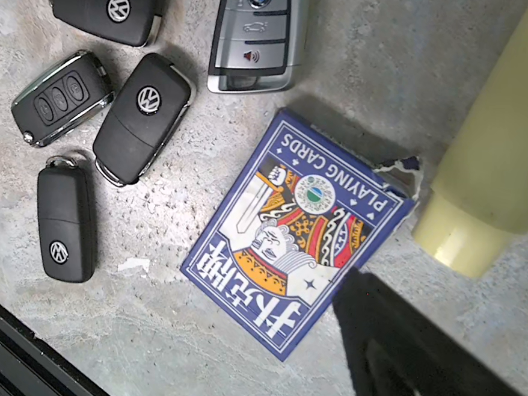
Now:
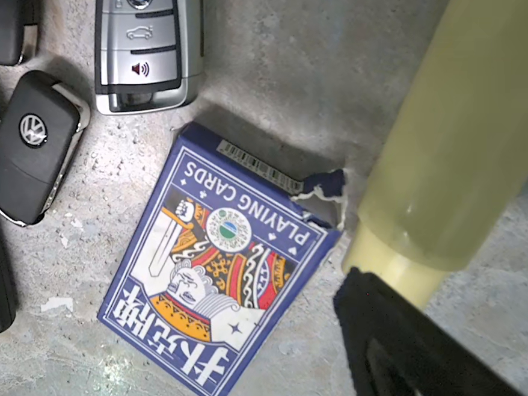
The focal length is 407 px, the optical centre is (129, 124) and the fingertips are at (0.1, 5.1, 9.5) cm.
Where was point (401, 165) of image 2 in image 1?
[470, 148]
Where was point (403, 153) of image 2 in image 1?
[473, 139]
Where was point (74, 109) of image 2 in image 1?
[187, 86]
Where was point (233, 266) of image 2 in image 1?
[314, 227]
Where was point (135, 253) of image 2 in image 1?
[226, 210]
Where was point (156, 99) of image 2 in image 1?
[260, 82]
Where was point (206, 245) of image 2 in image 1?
[293, 206]
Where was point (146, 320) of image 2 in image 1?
[227, 273]
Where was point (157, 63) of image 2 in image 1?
[266, 52]
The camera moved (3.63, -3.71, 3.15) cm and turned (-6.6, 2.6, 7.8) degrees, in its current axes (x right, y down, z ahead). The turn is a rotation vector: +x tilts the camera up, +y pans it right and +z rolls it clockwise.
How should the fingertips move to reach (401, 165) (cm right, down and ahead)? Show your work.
Match in image 1: (470, 148)
Lens distortion: small
Without the rotation = (470, 148) rotated by (6.6, -2.6, -7.8) degrees = (439, 57)
Disparity in y = 57 - 165 = -108 px
Pixels from centre = 57 - 124 = -67 px
Depth = (focal length * move down - pixels from centre * move ahead) / disparity = (407 * (-3.71) - (-67) * 3.15) / (-108) = (-1509.97 - (-211.05)) / (-108) = -1298.92 / (-108) = 12.0 cm
Right of the camera = (x - centre x) * depth / focal length = (401 - 129) * 12.0 / 407 = 8.0 cm
Down from the camera = (y - centre y) * depth / focal length = (165 - 124) * 12.0 / 407 = 1.2 cm
From the fingertips = (right, down, depth) - fingertips = (8.0, 1.2, 12.0) - (0.1, 5.1, 9.5) = (7.9, -3.9, 2.5) cm
Between the fingers? no
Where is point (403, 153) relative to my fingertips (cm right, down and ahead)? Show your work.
Match in image 1: (473, 139)
Lens distortion: small
Without the rotation = (473, 139) rotated by (6.6, -2.6, -7.8) degrees = (441, 48)
Disparity in y = 48 - 153 = -105 px
Pixels from centre = 48 - 124 = -76 px
Depth = (focal length * move down - pixels from centre * move ahead) / disparity = (407 * (-3.71) - (-76) * 3.15) / (-105) = (-1509.97 - (-239.4)) / (-105) = -1270.57 / (-105) = 12.1 cm
Right of the camera = (x - centre x) * depth / focal length = (403 - 129) * 12.1 / 407 = 8.1 cm
Down from the camera = (y - centre y) * depth / focal length = (153 - 124) * 12.1 / 407 = 0.9 cm
From the fingertips = (right, down, depth) - fingertips = (8.1, 0.9, 12.1) - (0.1, 5.1, 9.5) = (8.0, -4.2, 2.6) cm
Between the fingers? no
